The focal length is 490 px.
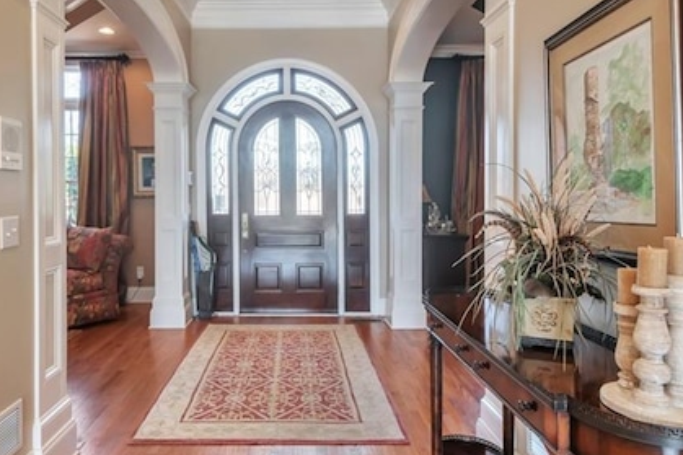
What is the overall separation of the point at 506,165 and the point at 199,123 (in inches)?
134

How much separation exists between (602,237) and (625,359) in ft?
2.15

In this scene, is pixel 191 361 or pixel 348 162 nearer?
pixel 191 361

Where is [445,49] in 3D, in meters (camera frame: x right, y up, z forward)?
(1.19, 2.10, 5.96)

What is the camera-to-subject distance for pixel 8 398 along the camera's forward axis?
70.3 inches

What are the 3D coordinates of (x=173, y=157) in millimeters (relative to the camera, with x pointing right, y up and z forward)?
(-1601, 665, 4466)

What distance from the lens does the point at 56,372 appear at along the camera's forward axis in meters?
2.14

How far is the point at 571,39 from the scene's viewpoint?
5.84 feet

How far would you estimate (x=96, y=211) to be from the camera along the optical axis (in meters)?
5.53

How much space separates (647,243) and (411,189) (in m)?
3.35

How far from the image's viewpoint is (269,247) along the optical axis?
204 inches

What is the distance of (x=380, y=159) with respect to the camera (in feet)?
16.5

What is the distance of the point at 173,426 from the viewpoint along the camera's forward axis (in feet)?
8.58

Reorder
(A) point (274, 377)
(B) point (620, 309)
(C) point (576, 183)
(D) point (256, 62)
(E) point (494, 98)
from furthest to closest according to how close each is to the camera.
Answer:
(D) point (256, 62) > (A) point (274, 377) > (E) point (494, 98) > (C) point (576, 183) > (B) point (620, 309)

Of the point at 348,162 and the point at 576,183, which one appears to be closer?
the point at 576,183

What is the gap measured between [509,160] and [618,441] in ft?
4.94

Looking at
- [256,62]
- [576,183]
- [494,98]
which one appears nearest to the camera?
[576,183]

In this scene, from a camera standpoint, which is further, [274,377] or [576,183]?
[274,377]

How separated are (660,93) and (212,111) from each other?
414cm

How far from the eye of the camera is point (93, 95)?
5501 millimetres

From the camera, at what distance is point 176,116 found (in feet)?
14.6

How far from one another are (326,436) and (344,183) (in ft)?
9.92

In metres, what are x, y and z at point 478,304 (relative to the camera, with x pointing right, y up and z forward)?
(0.48, -0.28, 1.88)
